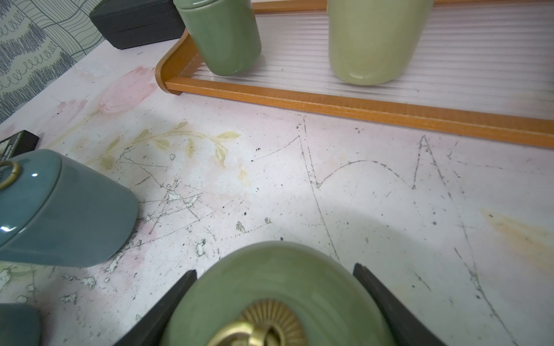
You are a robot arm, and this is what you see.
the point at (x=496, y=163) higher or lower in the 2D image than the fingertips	higher
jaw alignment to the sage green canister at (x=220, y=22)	left by 54 millimetres, up by 123 millimetres
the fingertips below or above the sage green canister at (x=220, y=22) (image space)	below
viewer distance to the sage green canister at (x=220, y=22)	188 millimetres
